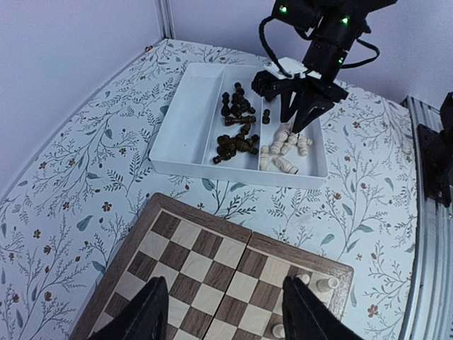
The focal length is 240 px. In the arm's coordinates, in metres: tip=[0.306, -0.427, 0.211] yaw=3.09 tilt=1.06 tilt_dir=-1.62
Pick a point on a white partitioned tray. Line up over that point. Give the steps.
White partitioned tray: pixel (185, 149)
Going straight down, the gripper lands at: (225, 306)
Error right in the image ≈ -0.068 m
Error up in the image ≈ 0.241 m
Image right, in the arm's axes = (cos(yaw), sin(yaw)) = (cos(3.09), sin(3.09)) = (-0.999, 0.052)
Image up, in the arm's axes = (-sin(yaw), cos(yaw)) = (-0.052, -0.999)
Move = error right * image right + error up * image up = -0.068 * (-0.999, 0.052) + 0.241 * (-0.052, -0.999) = (0.055, -0.244) m
Goal = tip + move = (0.306, -0.427) + (0.055, -0.244) = (0.361, -0.671) m
Length of the move = sqrt(0.055^2 + (-0.244)^2) = 0.250 m
Lined up before moving (within 0.02 m)? 0.250 >= 0.02, so no
